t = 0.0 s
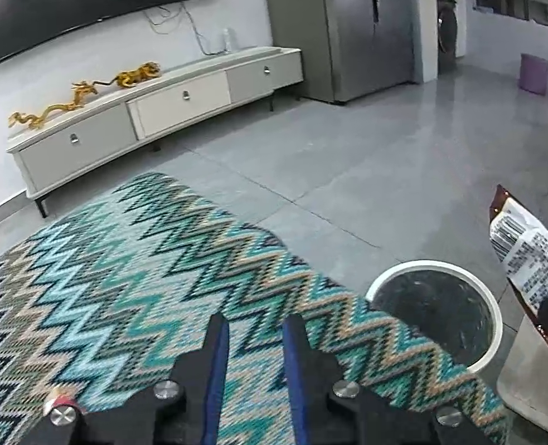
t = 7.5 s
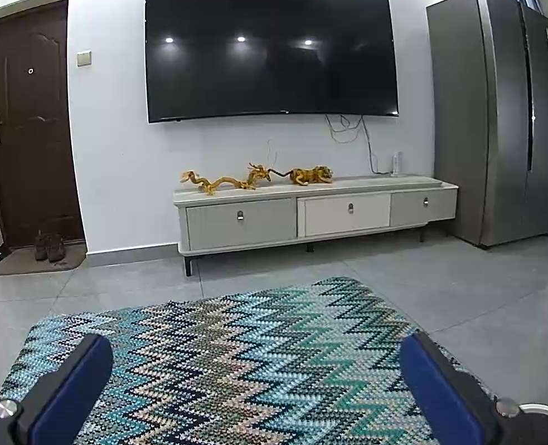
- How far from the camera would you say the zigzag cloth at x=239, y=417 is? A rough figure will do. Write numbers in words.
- thirty-two centimetres
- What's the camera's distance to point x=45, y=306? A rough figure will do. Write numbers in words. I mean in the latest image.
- one hundred forty-four centimetres
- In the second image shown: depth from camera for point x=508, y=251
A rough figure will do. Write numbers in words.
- one hundred eighty-eight centimetres
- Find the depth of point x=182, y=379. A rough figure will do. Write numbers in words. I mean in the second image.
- thirty-eight centimetres
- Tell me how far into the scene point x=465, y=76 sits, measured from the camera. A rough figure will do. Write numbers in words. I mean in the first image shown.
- two hundred sixty-four centimetres
